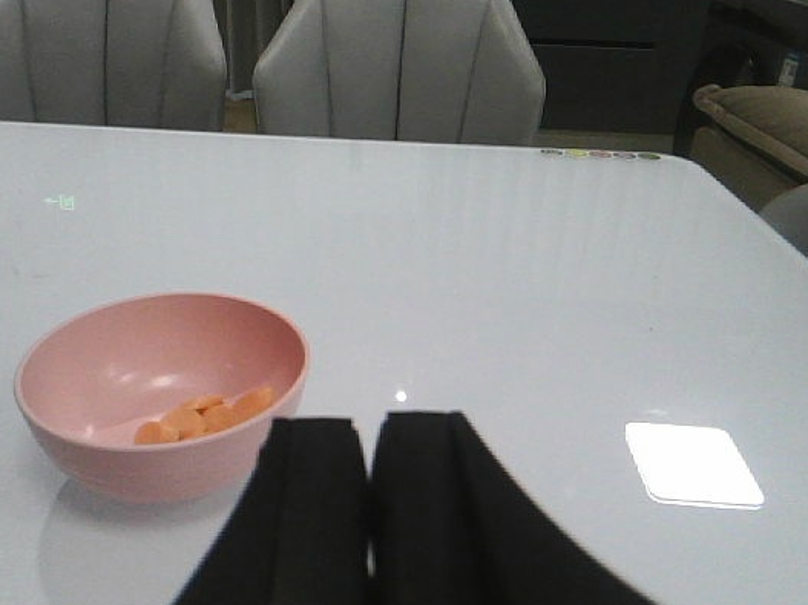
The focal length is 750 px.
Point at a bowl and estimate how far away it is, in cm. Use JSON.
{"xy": [126, 360], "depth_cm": 37.6}
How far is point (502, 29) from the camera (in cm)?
121.4
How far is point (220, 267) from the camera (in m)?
0.584
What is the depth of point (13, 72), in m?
1.299
